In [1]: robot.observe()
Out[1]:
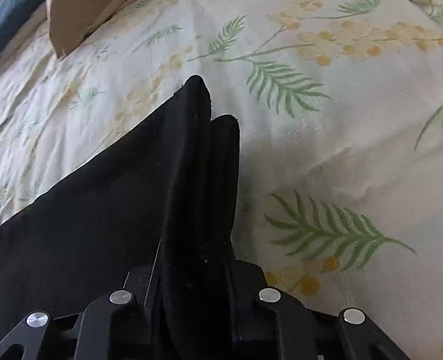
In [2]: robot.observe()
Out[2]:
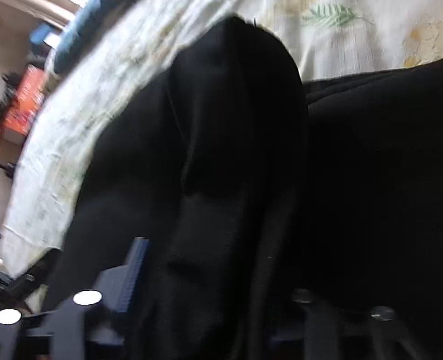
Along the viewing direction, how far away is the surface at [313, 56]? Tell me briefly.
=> That's 16.0 centimetres.
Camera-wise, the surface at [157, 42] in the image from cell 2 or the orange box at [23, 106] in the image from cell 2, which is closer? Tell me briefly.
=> Going with the surface at [157, 42] in the image from cell 2.
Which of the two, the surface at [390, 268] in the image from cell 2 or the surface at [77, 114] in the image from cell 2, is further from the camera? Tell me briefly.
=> The more distant is the surface at [77, 114] in the image from cell 2.
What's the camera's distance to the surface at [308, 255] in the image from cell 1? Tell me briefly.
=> I'd estimate 11.3 centimetres.
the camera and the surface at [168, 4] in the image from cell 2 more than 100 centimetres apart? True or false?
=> false
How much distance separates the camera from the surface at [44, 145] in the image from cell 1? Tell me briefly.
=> Estimated at 23.9 centimetres.
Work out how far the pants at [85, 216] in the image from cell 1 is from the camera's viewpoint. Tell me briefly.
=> Somewhere near 15.3 centimetres.
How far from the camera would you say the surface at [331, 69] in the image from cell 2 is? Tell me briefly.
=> Roughly 14.8 centimetres.
